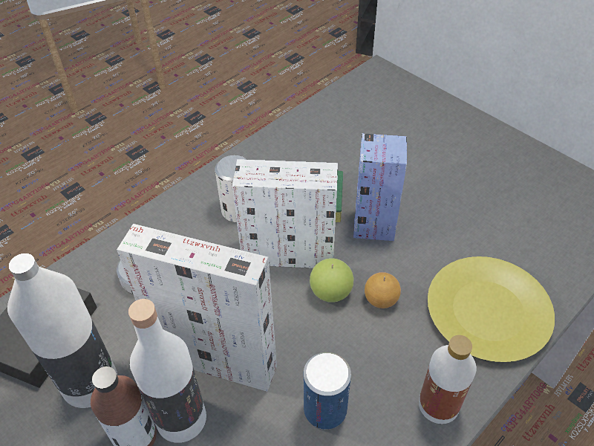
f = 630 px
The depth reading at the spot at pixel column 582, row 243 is 116 cm.
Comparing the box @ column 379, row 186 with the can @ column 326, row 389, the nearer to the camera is the can.
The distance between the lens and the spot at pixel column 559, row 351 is 168 cm.
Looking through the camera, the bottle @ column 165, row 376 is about 78 cm away.
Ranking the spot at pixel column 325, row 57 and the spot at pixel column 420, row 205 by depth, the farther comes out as the spot at pixel column 325, row 57.
